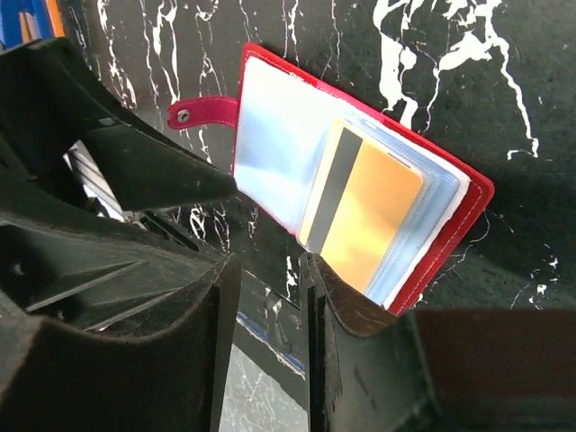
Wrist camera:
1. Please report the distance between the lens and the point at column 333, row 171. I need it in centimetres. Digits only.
18.9
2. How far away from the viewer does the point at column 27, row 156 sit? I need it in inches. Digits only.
6.2
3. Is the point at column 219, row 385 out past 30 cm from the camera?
No
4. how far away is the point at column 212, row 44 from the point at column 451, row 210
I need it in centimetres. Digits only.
19.0
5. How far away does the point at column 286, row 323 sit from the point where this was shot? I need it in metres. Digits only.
0.306
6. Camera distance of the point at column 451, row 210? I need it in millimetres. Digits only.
149
